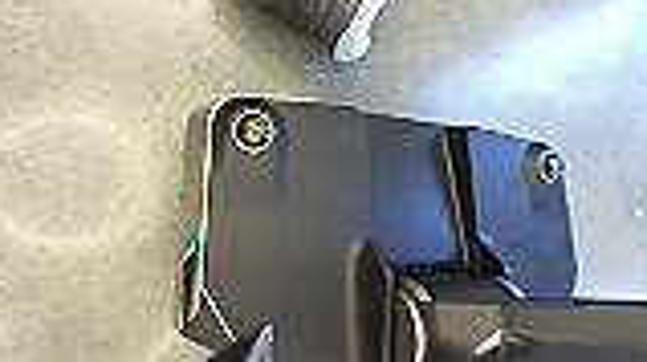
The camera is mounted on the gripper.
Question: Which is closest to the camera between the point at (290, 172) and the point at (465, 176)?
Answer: The point at (290, 172)

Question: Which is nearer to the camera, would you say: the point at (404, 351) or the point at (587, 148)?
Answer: The point at (404, 351)

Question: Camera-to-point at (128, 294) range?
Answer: Approx. 690 mm

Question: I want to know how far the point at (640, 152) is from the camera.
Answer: Approx. 1351 mm

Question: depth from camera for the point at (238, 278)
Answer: Approx. 449 mm

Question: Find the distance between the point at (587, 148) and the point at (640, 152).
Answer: Approx. 301 mm

